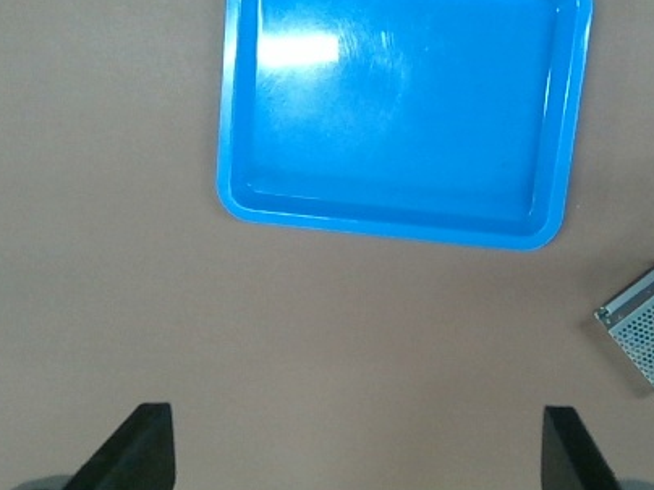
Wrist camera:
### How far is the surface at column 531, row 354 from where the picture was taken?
64.4 cm

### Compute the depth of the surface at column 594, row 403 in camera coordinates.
64.7 cm

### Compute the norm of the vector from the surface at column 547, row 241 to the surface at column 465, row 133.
13.2 cm

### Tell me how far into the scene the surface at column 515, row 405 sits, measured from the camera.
65.8 cm

